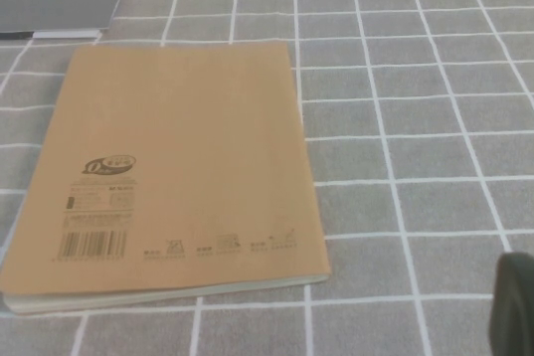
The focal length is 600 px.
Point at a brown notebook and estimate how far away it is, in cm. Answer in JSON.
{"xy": [178, 163], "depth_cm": 34.3}
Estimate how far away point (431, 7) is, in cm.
48.8
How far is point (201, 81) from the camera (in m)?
0.41
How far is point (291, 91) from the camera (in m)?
0.40
